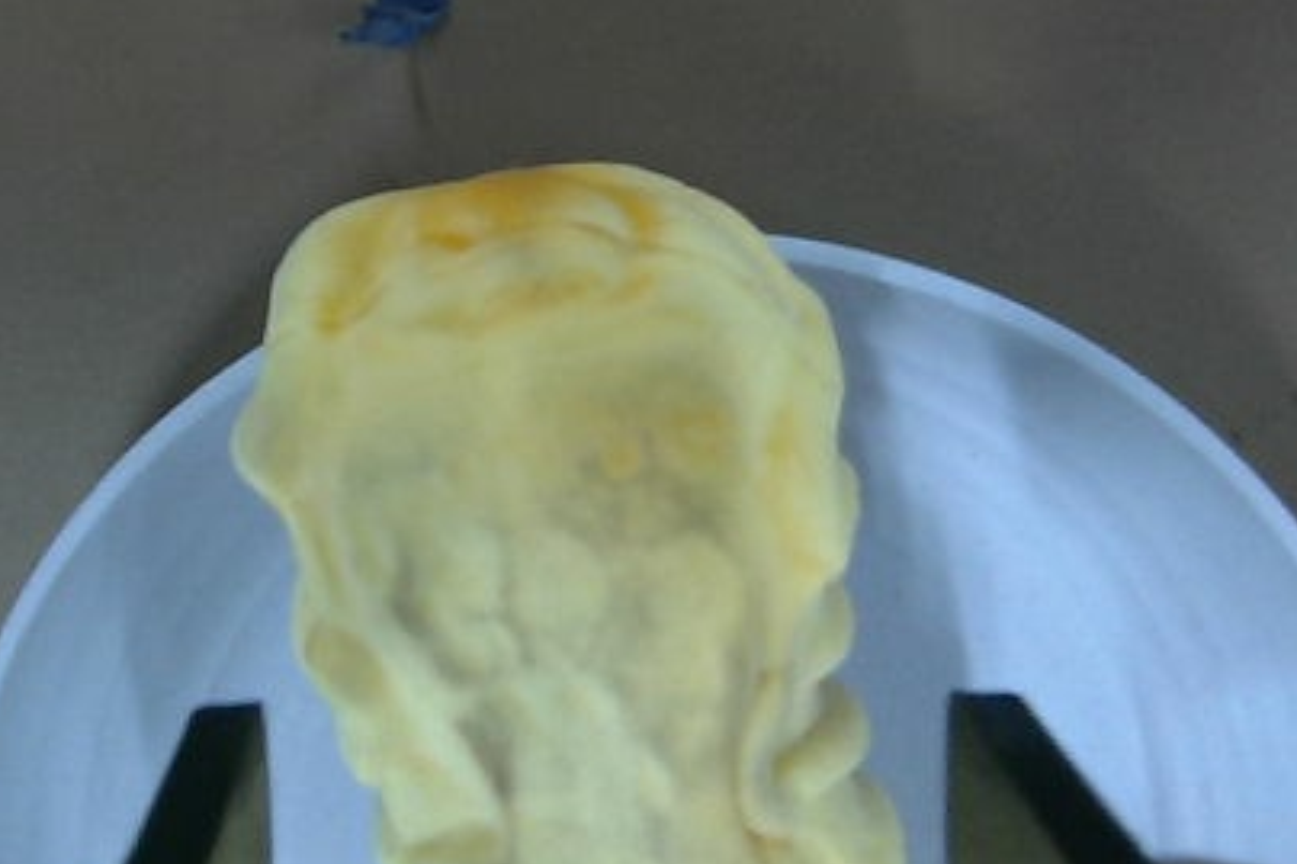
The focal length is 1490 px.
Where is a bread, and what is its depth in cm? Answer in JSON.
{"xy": [537, 428], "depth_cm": 16.1}
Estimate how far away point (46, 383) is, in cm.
23.6
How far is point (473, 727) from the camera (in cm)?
16.2
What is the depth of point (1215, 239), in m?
0.225
